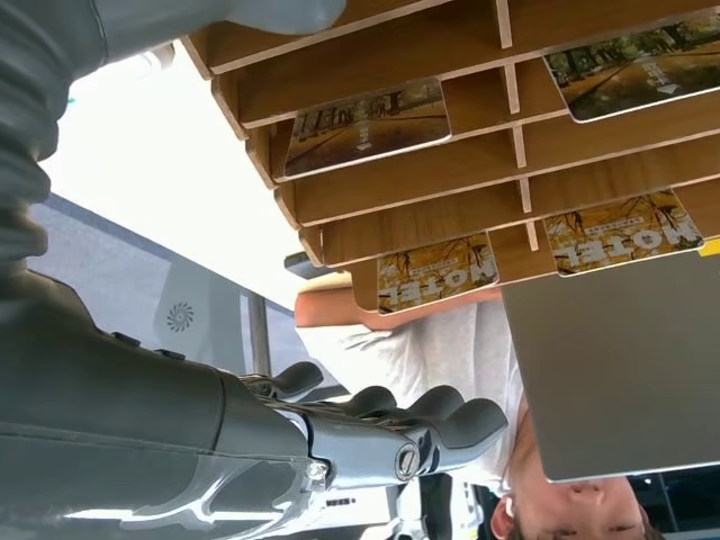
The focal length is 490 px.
Q: Estimate the camera's range to the spot at (213, 340). Report lengths in centimeters.
A: Around 140.5 cm
Q: Which of the spot at (197, 250) and the spot at (624, 381) is the camera farther from?
A: The spot at (197, 250)
Q: Estimate how far from the lens the spot at (694, 282) is. Report lengths in centimeters.
A: Around 30.6 cm
Q: From this vantage point, how far off is the spot at (254, 138)? Report lengths in centimeters.
A: Around 17.8 cm
Q: Work out how far the spot at (666, 54) is from the camera's viewpoint. Report lengths in centimeters.
A: Around 13.3 cm
